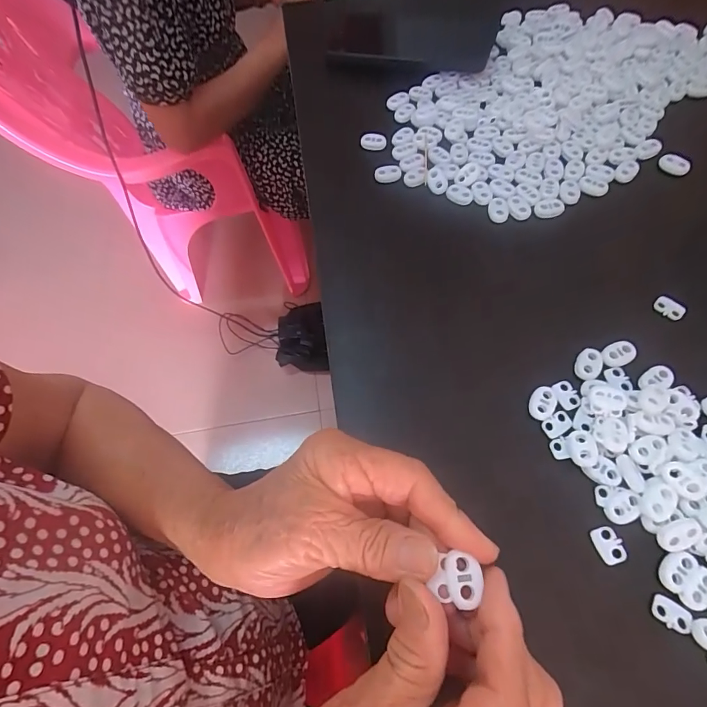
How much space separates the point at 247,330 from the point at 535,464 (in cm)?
98.1

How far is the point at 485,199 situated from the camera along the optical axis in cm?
34.5

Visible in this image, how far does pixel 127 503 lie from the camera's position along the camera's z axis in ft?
0.823

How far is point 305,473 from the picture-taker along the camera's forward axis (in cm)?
18.8

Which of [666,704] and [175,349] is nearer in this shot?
[666,704]

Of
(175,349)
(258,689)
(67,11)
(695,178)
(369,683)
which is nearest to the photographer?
(369,683)

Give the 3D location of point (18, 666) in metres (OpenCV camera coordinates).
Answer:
(-0.131, 0.123, 0.165)

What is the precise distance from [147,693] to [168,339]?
2125mm

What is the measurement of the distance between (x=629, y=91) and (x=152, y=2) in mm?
631

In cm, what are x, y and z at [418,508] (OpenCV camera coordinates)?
(2.8, 6.7, 18.2)

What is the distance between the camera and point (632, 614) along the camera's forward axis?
219 millimetres

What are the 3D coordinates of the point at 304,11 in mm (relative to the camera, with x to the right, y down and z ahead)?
(-60, -419, 525)

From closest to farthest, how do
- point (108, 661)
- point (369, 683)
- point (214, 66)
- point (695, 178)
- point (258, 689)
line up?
point (369, 683)
point (108, 661)
point (258, 689)
point (695, 178)
point (214, 66)

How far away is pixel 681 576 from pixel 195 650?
0.279 m

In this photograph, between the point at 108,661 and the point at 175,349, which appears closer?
the point at 108,661

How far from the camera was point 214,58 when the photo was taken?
77.1 cm

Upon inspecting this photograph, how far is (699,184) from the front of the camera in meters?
0.343

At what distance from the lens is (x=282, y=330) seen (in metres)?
1.128

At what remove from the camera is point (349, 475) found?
0.603 feet

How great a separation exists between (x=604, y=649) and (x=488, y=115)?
401 mm

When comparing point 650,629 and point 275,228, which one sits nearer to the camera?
point 650,629

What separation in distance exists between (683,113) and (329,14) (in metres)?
0.389

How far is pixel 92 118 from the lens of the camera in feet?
3.107
